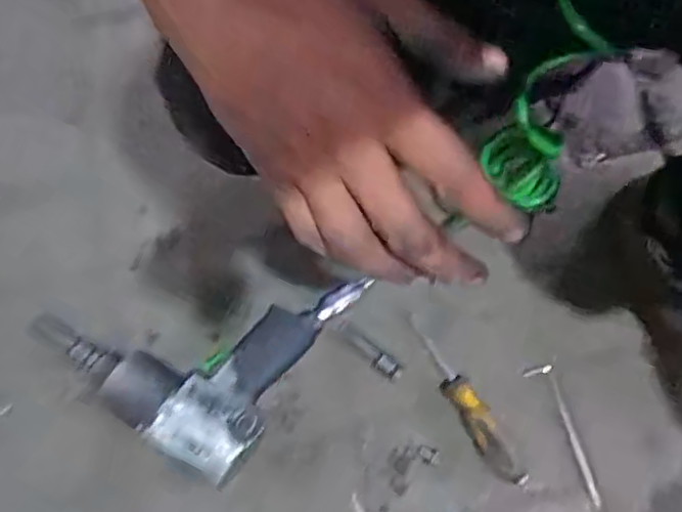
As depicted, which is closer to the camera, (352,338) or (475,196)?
(475,196)

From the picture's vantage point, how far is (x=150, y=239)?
671mm

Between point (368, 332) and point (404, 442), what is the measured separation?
0.113 m

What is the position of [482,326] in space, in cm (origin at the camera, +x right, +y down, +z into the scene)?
(14.6, 7.2, 65.2)

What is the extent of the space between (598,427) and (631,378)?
60 millimetres

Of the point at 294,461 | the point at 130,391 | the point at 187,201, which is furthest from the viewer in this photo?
the point at 187,201

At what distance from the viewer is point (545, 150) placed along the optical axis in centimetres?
47.4

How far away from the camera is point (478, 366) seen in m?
0.640

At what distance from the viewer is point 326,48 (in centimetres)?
25.7

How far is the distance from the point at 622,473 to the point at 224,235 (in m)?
0.462

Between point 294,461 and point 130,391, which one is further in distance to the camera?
point 294,461

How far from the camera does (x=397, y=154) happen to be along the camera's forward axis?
0.830 ft

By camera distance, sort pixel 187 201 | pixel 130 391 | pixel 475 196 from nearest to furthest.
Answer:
pixel 475 196 → pixel 130 391 → pixel 187 201

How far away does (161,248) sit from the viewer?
67.0 cm

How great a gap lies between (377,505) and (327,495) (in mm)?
48

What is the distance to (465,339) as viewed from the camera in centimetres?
64.8

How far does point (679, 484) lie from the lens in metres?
0.601

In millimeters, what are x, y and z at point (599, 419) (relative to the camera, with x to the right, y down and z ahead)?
(255, 161, 623)

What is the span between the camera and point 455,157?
0.817 feet

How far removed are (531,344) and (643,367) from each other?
11.1 cm

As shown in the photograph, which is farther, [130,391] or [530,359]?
[530,359]

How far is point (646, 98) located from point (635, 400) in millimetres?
356

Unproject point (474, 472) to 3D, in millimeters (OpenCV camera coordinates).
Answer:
(129, 208, 607)
